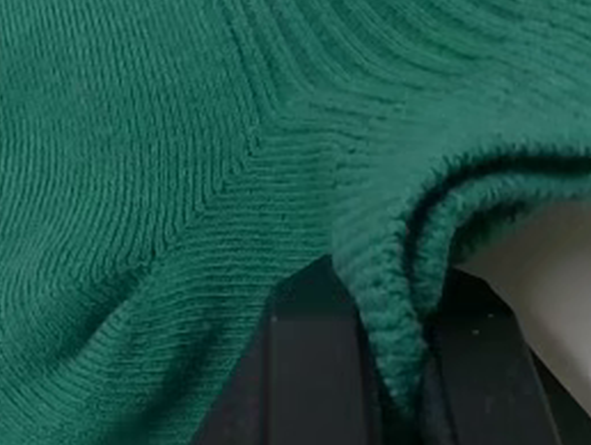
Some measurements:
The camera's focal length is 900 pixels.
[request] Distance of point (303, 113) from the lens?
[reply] About 111 millimetres.
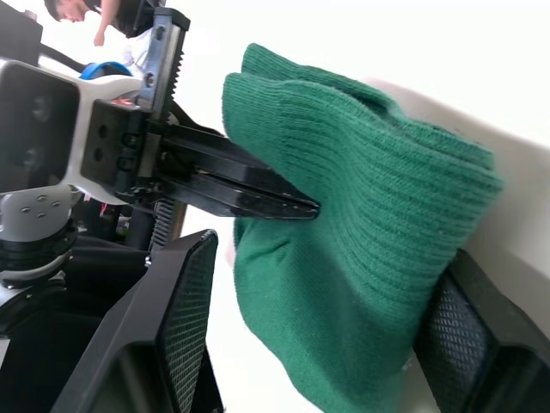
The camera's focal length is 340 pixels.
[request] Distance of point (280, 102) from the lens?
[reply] About 95 millimetres.
